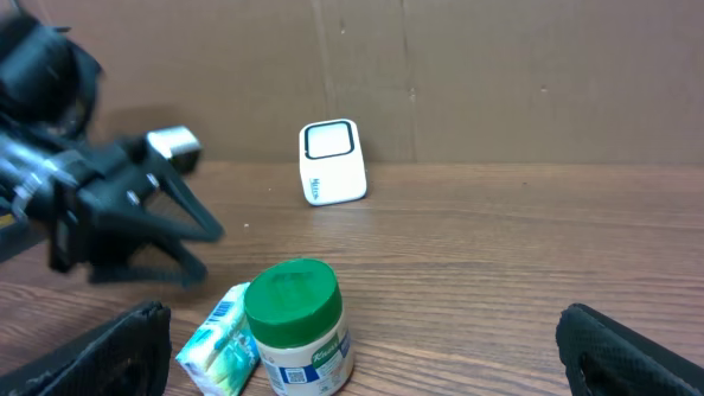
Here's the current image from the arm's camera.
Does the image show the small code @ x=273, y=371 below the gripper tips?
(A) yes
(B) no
A
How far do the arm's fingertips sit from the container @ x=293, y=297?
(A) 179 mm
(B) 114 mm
A
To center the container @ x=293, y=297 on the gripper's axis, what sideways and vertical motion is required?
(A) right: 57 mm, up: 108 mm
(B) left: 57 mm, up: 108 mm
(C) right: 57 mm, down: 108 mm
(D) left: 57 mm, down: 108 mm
D
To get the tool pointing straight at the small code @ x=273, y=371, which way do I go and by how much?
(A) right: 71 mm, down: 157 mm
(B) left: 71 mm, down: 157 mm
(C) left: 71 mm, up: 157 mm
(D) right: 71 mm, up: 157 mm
B
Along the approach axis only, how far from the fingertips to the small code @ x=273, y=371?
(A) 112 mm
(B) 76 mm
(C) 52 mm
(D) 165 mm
A
